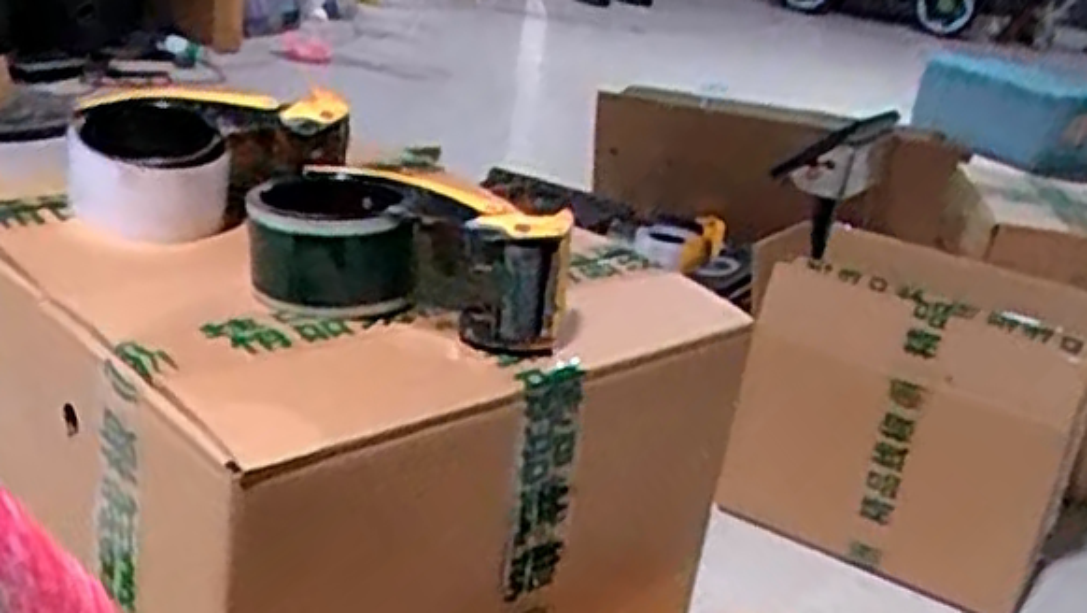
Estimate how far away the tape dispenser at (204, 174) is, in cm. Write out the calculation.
Opposite edges: (67, 157), (347, 157)
Actual size ≈ 16.8 cm
Apparent size = 347 - 67 = 280 px
Focal length ≈ 1160 px
Depth = focal length * actual size / apparent size = 1160 * 16.8 / 280 = 69.6 cm
